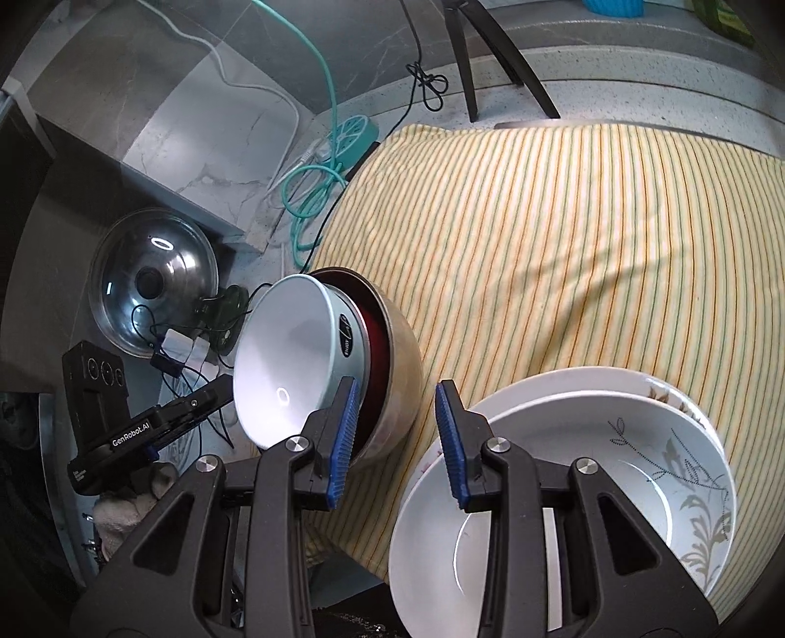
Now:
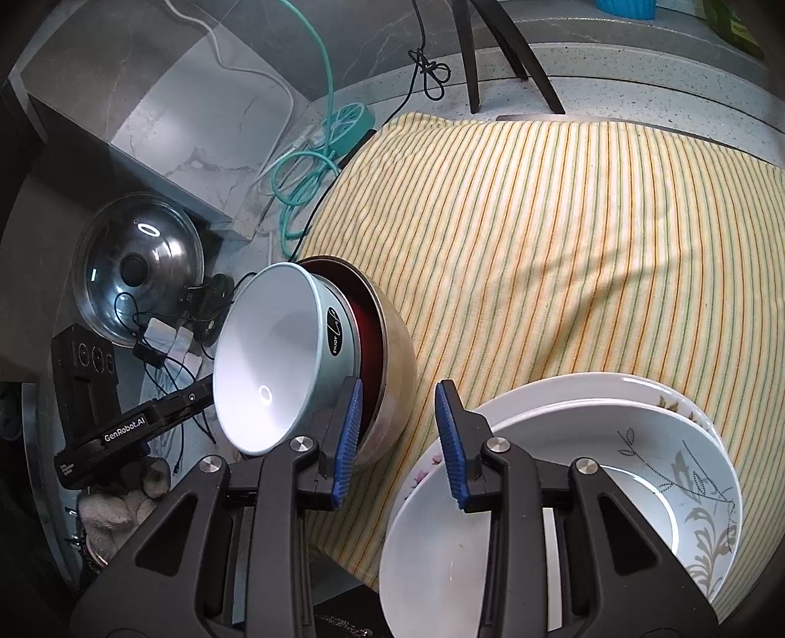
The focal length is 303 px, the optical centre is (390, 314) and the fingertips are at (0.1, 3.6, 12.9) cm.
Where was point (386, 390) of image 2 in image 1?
[392, 388]
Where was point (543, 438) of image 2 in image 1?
[537, 427]
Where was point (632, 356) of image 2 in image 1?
[625, 352]
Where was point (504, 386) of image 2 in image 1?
[504, 382]
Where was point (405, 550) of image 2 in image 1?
[414, 546]
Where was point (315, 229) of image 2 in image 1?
[325, 241]
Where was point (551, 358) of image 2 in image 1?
[548, 356]
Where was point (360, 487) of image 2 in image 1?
[373, 481]
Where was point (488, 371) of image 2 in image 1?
[489, 369]
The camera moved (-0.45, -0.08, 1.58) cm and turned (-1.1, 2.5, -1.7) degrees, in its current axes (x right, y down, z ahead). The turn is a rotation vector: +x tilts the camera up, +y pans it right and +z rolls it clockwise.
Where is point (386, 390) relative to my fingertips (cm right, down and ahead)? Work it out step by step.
In image 1: (392, 388)
Lens distortion: small
With the camera's turn undone = (392, 388) rotated by (1.1, -2.5, 1.7) degrees = (377, 382)
Shift in x = 377 − 386 = -9 px, too small to triangulate
Estimated depth ≈ 14.8 cm
Right of the camera = (x − centre x) × depth ÷ focal length = (386 − 390) × 14.8 ÷ 303 = -0.2 cm
Down from the camera = (y − centre y) × depth ÷ focal length = (390 − 314) × 14.8 ÷ 303 = 3.7 cm
From the fingertips = (right, down, depth) − fingertips = (-0.2, 3.7, 14.8) − (0.1, 3.6, 12.9) = (-0.3, 0.1, 1.9) cm
Between the fingers? no
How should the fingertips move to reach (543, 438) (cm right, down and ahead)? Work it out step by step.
In image 1: (537, 427)
Lens distortion: too large to triangulate
Estimated depth ≈ 11.9 cm
Right of the camera ≈ 7.1 cm
Down from the camera ≈ 5.8 cm
From the fingertips = (right, down, depth) − fingertips = (7.1, 5.8, 11.9) − (0.1, 3.6, 12.9) = (7.0, 2.2, -1.0) cm
Between the fingers? no
